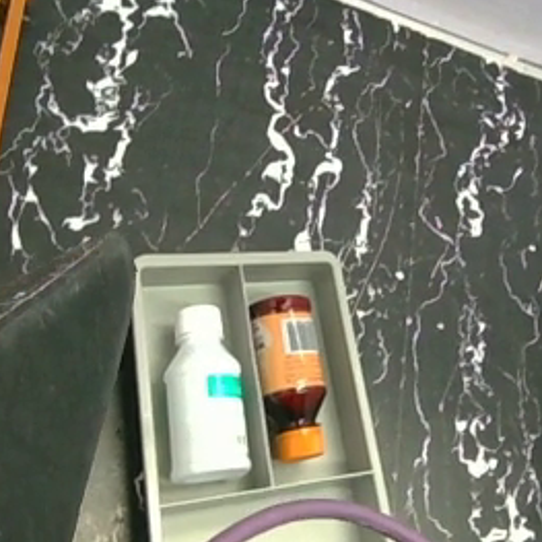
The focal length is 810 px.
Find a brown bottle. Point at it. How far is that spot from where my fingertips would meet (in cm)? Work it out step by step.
Where the fingertips would meet: at (356, 258), depth ≈ 14.9 cm
Brown bottle: at (291, 376), depth ≈ 49.4 cm
Ahead = object depth - fingertip depth = 49.4 - 14.9 = 34.5 cm
Right of the fingertips ≈ -4.4 cm
Down from the fingertips ≈ 11.6 cm
Straight-line distance = √(ahead² + right² + down²) = √(34.5² + (-4.4)² + 11.6²) = 36.7 cm
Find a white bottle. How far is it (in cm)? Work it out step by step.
Pixel: (205, 386)
Edges: (199, 305), (211, 482)
Apparent size = √((211 - 199)² + (482 - 305)²) = 177 px
Physical size ≈ 10.3 cm
Distance from the camera = focal length · physical size / apparent size = 810 · 10.3 / 177 = 47.1 cm
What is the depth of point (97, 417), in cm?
13.3
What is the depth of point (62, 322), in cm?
11.7
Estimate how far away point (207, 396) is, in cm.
46.5
